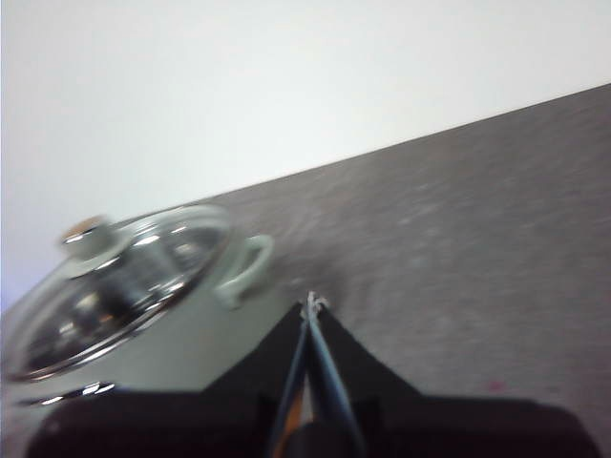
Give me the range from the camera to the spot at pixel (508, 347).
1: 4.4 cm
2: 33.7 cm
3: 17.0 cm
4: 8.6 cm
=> 2
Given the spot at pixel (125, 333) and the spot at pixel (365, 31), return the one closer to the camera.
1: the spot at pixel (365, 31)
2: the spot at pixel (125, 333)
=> 2
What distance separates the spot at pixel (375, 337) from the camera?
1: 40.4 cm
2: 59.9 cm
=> 1
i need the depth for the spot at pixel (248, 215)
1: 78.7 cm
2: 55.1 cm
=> 1
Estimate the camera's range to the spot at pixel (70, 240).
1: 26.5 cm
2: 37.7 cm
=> 2
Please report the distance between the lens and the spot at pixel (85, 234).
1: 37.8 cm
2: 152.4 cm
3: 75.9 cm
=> 1
